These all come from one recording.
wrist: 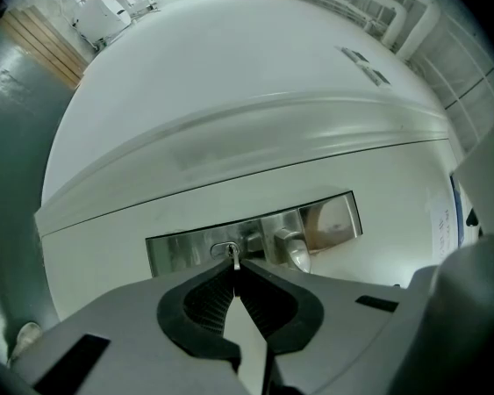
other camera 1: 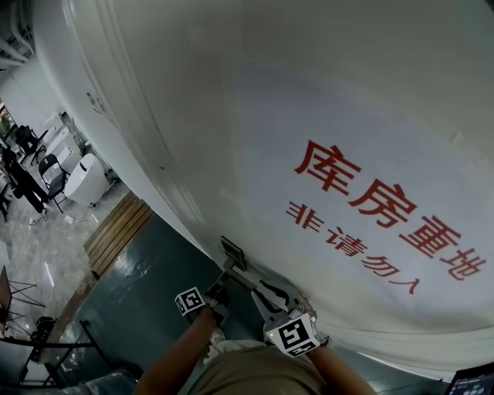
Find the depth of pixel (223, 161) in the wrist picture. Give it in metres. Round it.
0.18
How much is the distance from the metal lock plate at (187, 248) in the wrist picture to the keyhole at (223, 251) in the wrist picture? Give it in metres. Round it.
0.05
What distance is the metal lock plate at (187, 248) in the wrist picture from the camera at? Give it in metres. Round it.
0.16
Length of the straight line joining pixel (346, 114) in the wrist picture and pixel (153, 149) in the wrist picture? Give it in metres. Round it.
0.32
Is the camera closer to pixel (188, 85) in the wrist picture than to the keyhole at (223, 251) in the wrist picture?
No.
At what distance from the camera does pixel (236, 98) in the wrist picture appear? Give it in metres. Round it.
0.18
